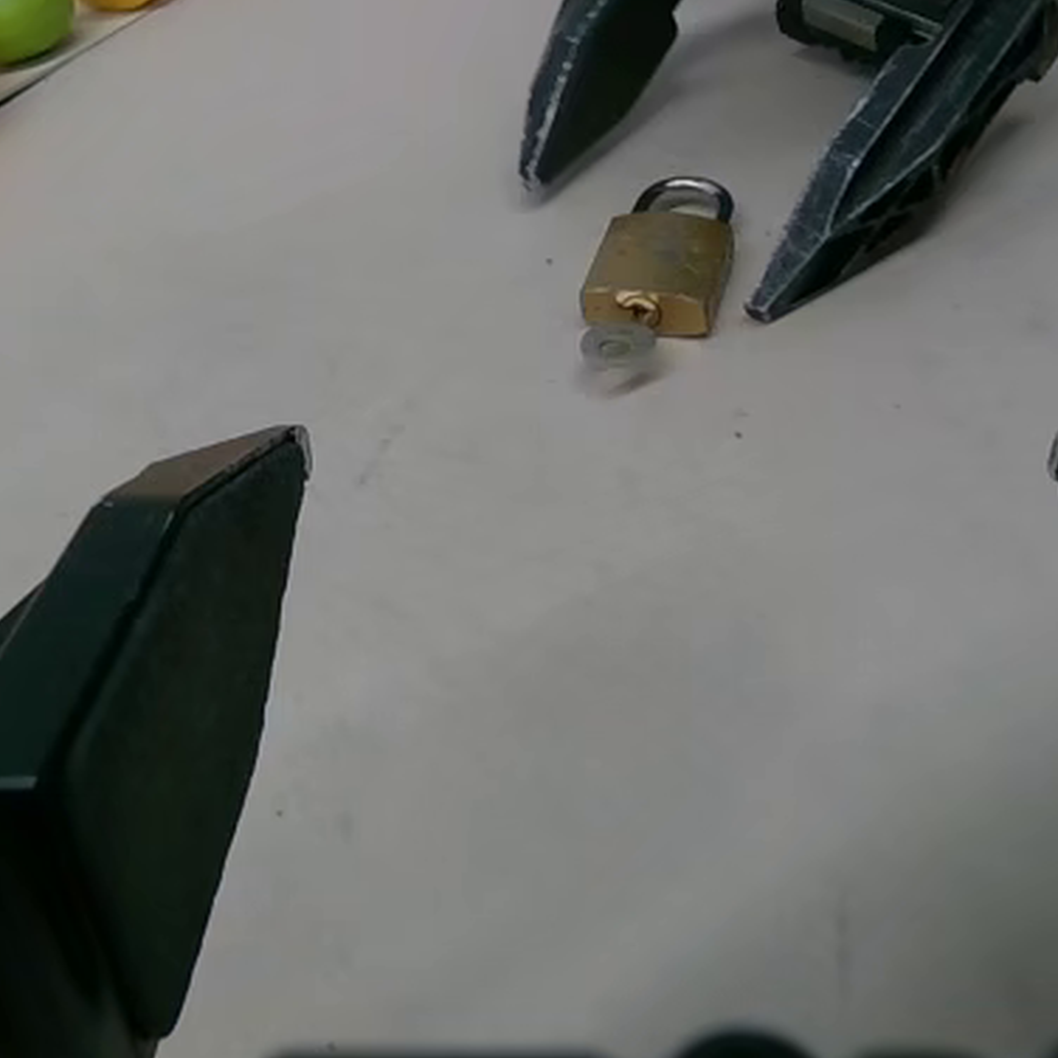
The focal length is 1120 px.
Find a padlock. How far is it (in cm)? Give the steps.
Pixel: (657, 274)
Endpoints: (600, 247), (728, 262)
Size in the image = sqrt((728 - 600)**2 + (262 - 247)**2) = 129 px
Physical size ~ 2.3 cm
Distance = focal length * physical size / size in the image = 1120 * 2.3 / 129 = 20.0 cm
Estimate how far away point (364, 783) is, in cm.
14.1
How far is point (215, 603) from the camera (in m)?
0.08
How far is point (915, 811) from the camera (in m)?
0.13
